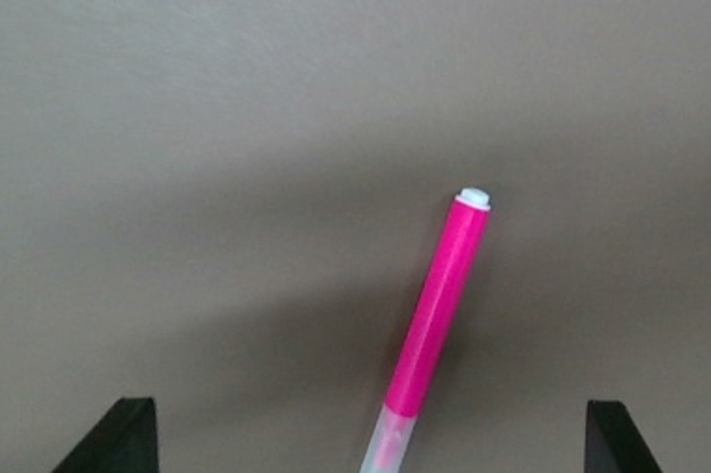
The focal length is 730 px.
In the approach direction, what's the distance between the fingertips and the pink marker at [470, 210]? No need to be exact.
12 cm.

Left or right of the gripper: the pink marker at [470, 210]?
Right, that's it.

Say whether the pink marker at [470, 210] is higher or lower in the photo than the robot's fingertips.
The pink marker at [470, 210] is higher in the photo.

